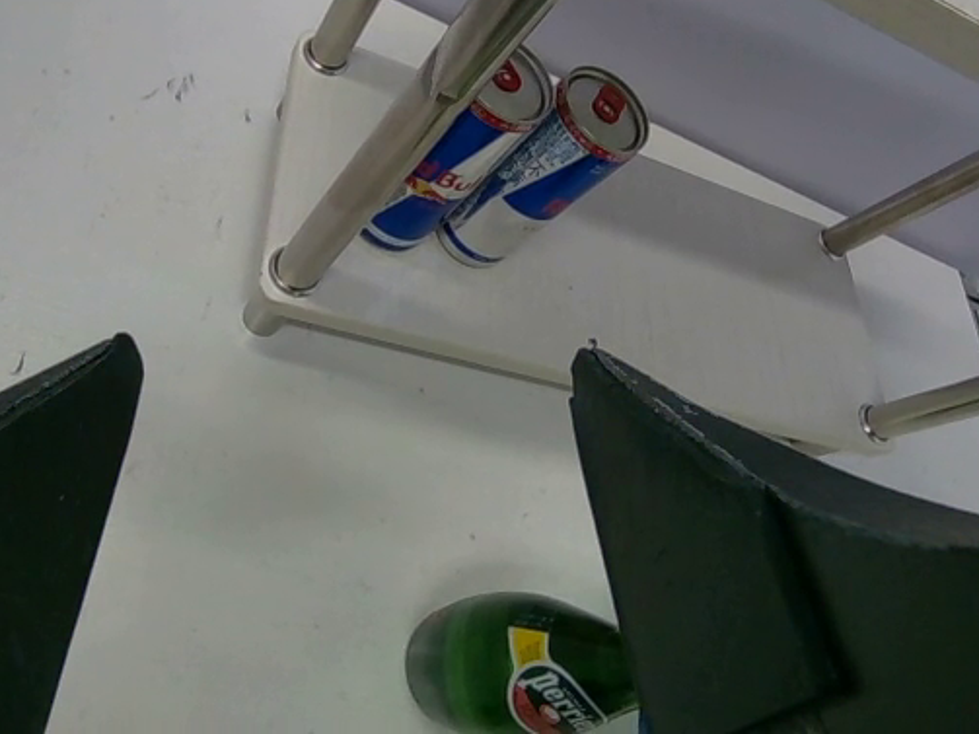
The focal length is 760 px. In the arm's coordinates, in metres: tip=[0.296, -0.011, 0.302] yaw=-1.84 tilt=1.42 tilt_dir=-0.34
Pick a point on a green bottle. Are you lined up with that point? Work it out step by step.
Green bottle: at (532, 664)
Going straight down, the gripper lands at: (127, 566)
Error right in the image ≈ 0.164 m
Error up in the image ≈ -0.042 m
Image right, in the arm's axes = (cos(yaw), sin(yaw)) = (cos(-1.84), sin(-1.84)) = (-0.266, -0.964)
Image up, in the arm's axes = (-sin(yaw), cos(yaw)) = (0.964, -0.266)
Move = error right × image right + error up × image up = 0.164 × (-0.266, -0.964) + (-0.042) × (0.964, -0.266) = (-0.084, -0.147) m
Target = tip + move = (0.296, -0.011) + (-0.084, -0.147) = (0.212, -0.158) m
Length of the move = √((-0.084)² + (-0.147)²) = 0.169 m
Lined up (within 0.02 m)? 0.169 ≥ 0.02, so no
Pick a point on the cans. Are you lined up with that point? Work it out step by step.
Cans: at (512, 158)
Going straight down, the gripper lands at: (127, 566)
Error right in the image ≈ 0.141 m
Error up in the image ≈ 0.193 m
Image right, in the arm's axes = (cos(yaw), sin(yaw)) = (cos(-1.84), sin(-1.84)) = (-0.266, -0.964)
Image up, in the arm's axes = (-sin(yaw), cos(yaw)) = (0.964, -0.266)
Move = error right × image right + error up × image up = 0.141 × (-0.266, -0.964) + 0.193 × (0.964, -0.266) = (0.149, -0.187) m
Target = tip + move = (0.296, -0.011) + (0.149, -0.187) = (0.445, -0.198) m
Length of the move = √(0.149² + (-0.187)²) = 0.239 m
Lined up (within 0.02 m)? 0.239 ≥ 0.02, so no
